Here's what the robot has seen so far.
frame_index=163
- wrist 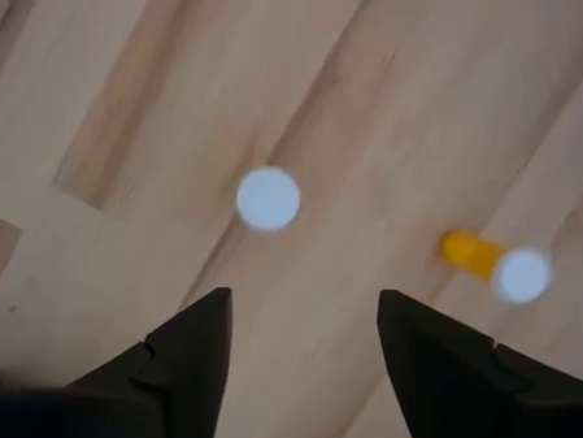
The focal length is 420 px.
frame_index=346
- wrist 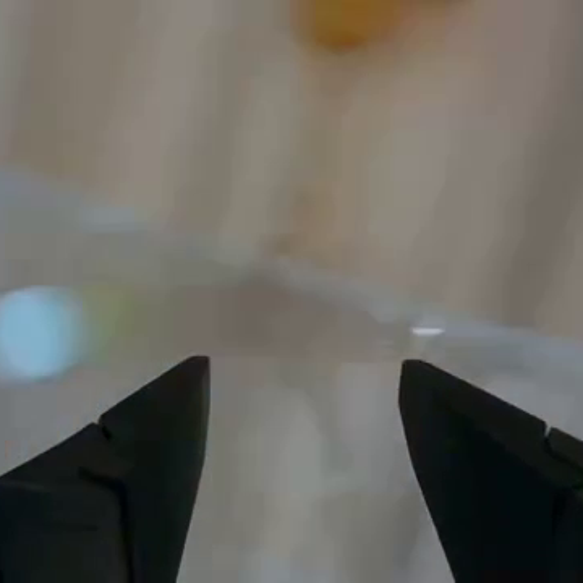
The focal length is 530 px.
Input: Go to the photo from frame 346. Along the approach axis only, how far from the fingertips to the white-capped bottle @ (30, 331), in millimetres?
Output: Roughly 97 mm
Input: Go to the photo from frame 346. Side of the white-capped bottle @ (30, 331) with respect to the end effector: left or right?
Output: Left
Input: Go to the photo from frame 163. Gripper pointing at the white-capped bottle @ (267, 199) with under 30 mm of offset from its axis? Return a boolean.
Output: True
